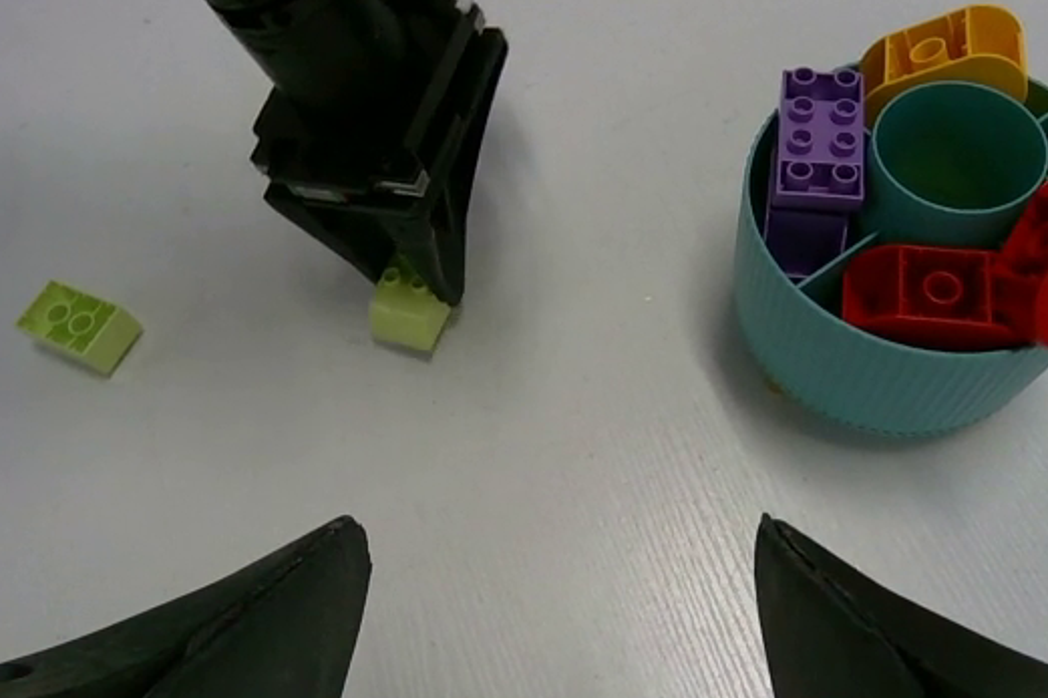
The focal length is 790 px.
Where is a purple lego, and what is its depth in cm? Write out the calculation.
Position in the image: (819, 167)
Edges: (779, 136), (863, 141)
Span in pixels = √((863 − 779)² + (141 − 136)²) = 84 px
Physical span ≈ 3.1 cm
Depth = focal length × physical span / span in pixels = 790 × 3.1 / 84 = 29.2 cm
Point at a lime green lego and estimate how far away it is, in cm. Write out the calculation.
Position in the image: (73, 322)
Edges: (35, 303), (127, 349)
Span in pixels = √((127 − 35)² + (349 − 303)²) = 103 px
Physical span ≈ 5.2 cm
Depth = focal length × physical span / span in pixels = 790 × 5.2 / 103 = 39.9 cm
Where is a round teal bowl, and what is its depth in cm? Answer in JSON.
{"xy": [859, 379], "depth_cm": 30.5}
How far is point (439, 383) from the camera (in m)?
0.39
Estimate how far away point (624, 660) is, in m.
0.33
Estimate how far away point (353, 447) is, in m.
0.38
